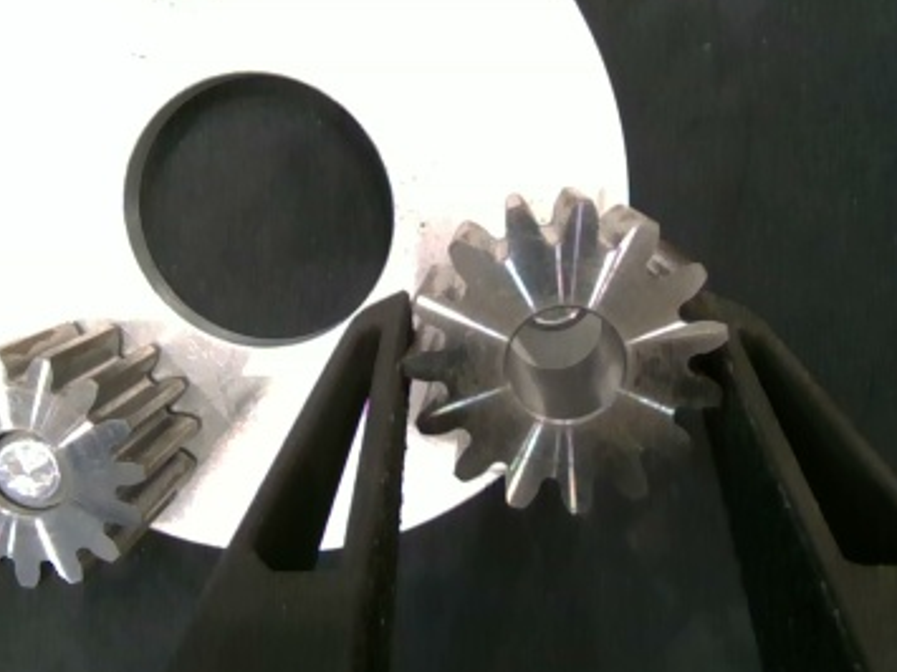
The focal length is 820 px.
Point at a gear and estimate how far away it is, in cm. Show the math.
Location: (557, 344)
Endpoints: (484, 471), (650, 221)
Span in pixels = sqrt((650 - 484)^2 + (471 - 221)^2) = 300 px
True span: about 3.9 cm
Distance = focal length * true span / span in pixels = 820 * 3.9 / 300 = 10.7 cm
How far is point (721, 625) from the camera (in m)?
0.178
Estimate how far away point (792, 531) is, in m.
0.081
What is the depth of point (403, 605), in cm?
17.8
